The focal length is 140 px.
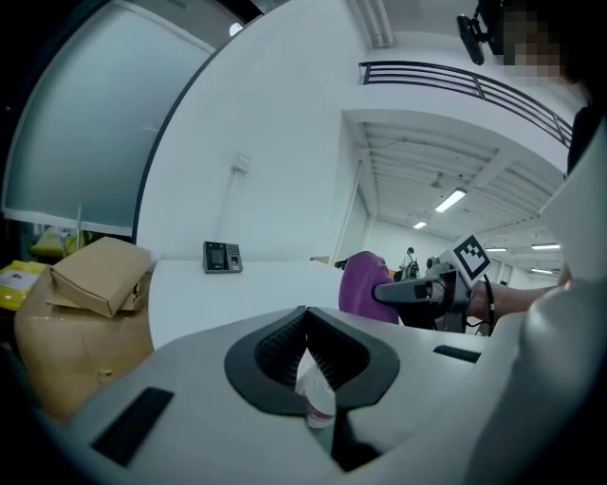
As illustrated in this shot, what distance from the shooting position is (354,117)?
134.8 cm

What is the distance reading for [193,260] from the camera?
574mm

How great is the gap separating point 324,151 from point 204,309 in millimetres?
1519

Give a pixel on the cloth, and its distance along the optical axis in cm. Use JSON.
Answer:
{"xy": [360, 283], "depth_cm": 22.7}

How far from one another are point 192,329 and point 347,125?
2.324 m

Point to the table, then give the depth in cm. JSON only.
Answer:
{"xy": [209, 301], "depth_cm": 34.6}

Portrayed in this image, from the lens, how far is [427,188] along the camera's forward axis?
101.36 inches

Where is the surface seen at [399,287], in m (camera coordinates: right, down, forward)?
(0.148, 0.072, 0.192)

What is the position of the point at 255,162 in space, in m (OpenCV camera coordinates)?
(-0.269, -0.435, 0.709)

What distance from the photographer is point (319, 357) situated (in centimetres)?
8.7

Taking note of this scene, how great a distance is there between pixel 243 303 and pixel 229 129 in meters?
0.749

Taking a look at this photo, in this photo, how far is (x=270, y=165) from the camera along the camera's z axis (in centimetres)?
80.1

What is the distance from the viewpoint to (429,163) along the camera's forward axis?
1.809m

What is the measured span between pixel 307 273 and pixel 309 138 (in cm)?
105.1

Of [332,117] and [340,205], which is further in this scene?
[340,205]

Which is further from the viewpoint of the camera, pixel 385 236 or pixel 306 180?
pixel 385 236

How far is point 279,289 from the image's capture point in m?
0.567

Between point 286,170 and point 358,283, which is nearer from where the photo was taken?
point 358,283

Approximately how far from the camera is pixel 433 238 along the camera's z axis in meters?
3.853
